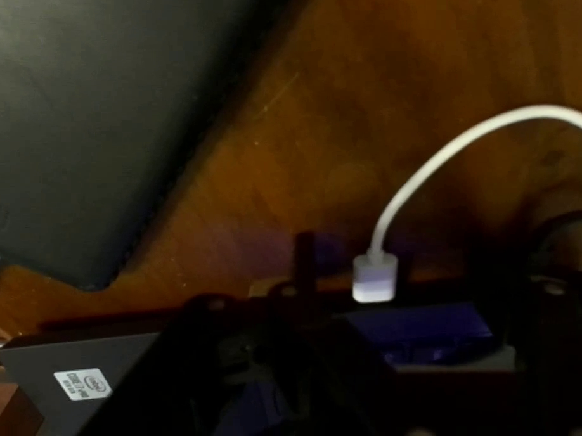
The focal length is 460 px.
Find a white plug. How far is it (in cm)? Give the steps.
Position in the image: (376, 278)
Endpoints: (353, 276), (396, 278)
Span in the image = sqrt((396 - 353)^2 + (278 - 276)^2) = 43 px
Real span: about 1.5 cm
Distance = focal length * real span / span in the image = 460 * 1.5 / 43 = 16.0 cm
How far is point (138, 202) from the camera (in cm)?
13.6
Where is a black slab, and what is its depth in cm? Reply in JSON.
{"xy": [38, 120], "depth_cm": 12.0}
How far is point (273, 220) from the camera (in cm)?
15.4
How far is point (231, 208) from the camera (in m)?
0.151
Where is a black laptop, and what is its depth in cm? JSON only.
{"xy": [88, 346], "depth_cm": 16.8}
